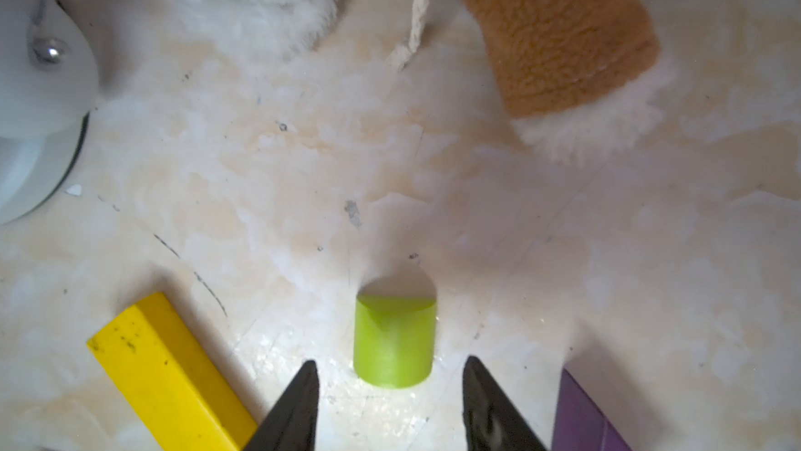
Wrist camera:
Q1. distance from camera to the lime-green cylinder (cm)?
A1. Around 12.0 centimeters

Q2. What forward advance puts the fingertips level with the yellow block at (147, 350) (cm)?
A2. Around 3.0 centimeters

Q3. Which direction and how far sideways to align the fingertips with the yellow block at (147, 350) (cm)?
A3. 10.2 centimeters to the left

